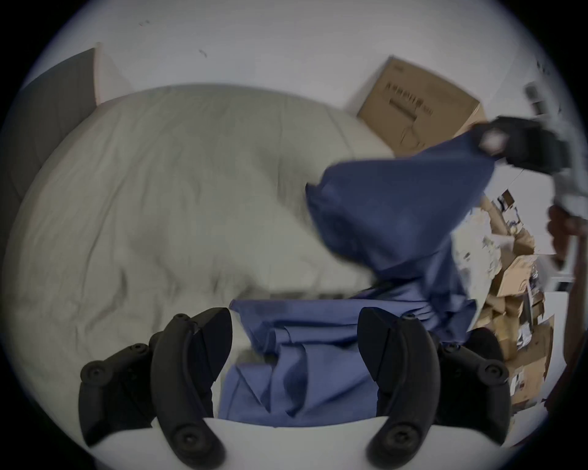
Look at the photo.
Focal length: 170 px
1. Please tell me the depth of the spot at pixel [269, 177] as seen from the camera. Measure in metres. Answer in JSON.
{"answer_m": 0.292}
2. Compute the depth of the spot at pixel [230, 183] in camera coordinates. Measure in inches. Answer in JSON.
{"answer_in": 10.1}
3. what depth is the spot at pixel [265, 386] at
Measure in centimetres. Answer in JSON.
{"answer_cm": 12.9}
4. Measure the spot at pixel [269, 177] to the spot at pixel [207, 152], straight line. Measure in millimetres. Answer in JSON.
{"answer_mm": 134}
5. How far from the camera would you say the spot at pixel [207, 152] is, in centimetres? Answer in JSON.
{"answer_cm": 28.1}
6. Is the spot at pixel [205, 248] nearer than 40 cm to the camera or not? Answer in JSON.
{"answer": true}
